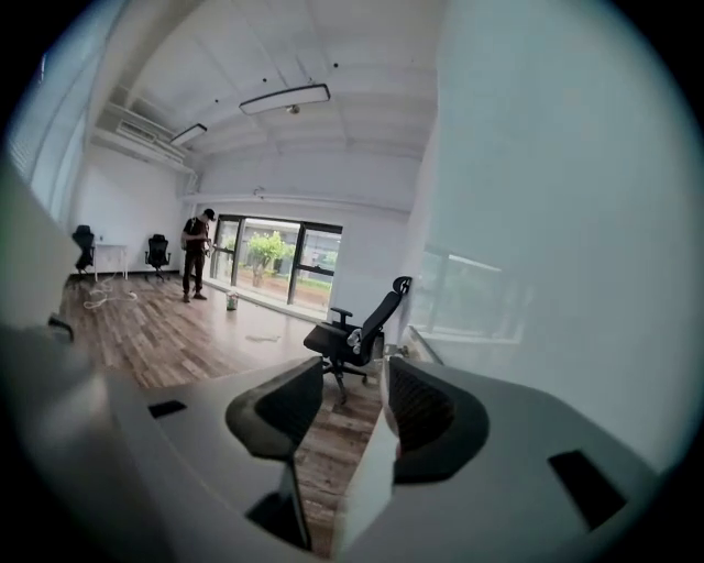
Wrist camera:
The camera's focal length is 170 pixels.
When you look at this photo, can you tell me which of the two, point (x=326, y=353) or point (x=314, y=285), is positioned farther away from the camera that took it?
Point (x=314, y=285) is further.
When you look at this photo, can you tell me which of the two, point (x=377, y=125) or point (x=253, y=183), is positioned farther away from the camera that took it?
Point (x=253, y=183) is further.
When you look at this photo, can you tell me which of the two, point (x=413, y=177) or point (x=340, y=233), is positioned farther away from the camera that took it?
Point (x=340, y=233) is further.
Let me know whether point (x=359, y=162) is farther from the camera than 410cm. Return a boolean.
false
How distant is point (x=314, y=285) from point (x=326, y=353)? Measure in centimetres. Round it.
The distance is about 221cm.
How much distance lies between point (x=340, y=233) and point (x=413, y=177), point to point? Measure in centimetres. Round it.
I'd say 164cm.
